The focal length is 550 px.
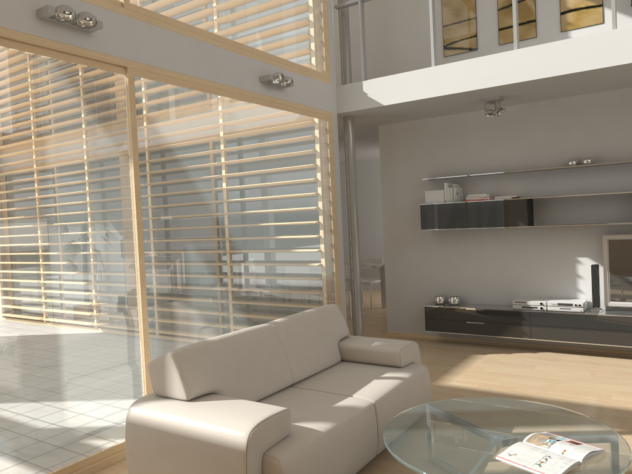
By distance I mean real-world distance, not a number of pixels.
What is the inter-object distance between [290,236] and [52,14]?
2783mm

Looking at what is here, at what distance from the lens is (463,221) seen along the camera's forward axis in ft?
20.2

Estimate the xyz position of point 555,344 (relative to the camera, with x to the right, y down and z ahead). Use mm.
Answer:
(2617, 1169, 5973)

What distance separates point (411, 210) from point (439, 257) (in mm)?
683

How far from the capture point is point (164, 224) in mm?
4004

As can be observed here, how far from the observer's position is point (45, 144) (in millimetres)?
3292

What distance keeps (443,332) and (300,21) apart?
3.77m

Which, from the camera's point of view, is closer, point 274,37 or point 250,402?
point 250,402

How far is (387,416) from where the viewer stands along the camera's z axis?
344 centimetres

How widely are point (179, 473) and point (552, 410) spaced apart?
2115mm

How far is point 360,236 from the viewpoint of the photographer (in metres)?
11.6

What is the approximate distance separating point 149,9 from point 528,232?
14.6ft

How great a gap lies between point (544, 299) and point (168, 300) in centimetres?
402

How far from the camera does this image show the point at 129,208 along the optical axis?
3.79 metres

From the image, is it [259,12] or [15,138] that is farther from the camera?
[259,12]

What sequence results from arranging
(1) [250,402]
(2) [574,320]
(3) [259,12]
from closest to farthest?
(1) [250,402] → (3) [259,12] → (2) [574,320]

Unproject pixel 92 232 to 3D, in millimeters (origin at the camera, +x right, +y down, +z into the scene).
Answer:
(-1443, -30, 3541)

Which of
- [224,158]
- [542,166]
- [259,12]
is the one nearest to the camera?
[224,158]

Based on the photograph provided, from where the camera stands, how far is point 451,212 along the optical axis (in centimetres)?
624

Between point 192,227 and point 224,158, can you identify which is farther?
point 224,158

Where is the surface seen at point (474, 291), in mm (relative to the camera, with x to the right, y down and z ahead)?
(1869, 635, 6438)

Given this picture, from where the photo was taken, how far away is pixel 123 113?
3.76 metres

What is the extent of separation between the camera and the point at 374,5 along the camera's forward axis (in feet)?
22.8
